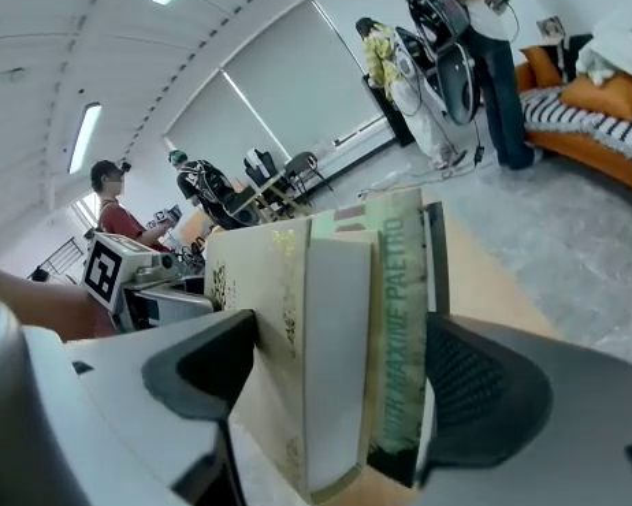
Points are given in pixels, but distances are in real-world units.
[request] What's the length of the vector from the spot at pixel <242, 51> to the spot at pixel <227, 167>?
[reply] 1.97 m.
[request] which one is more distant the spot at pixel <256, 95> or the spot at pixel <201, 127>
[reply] The spot at pixel <201, 127>.
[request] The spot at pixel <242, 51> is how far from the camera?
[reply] 2.18 m.
